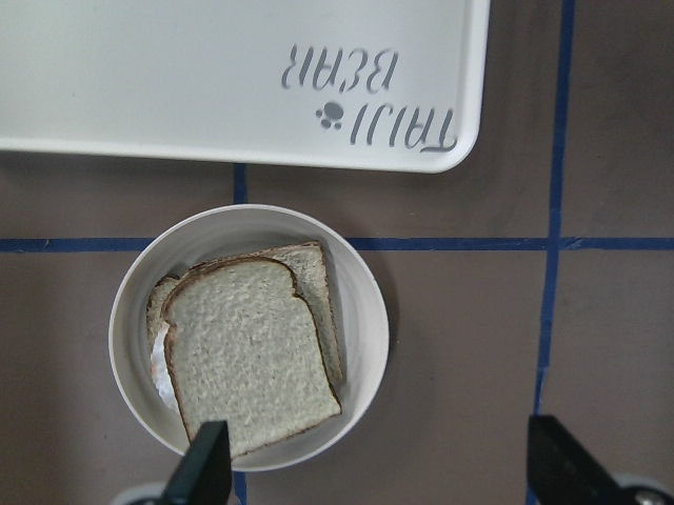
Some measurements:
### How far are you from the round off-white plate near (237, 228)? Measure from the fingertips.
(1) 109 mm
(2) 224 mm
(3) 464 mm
(2)

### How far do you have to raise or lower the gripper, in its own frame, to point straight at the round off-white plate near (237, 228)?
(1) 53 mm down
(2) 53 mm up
(2)

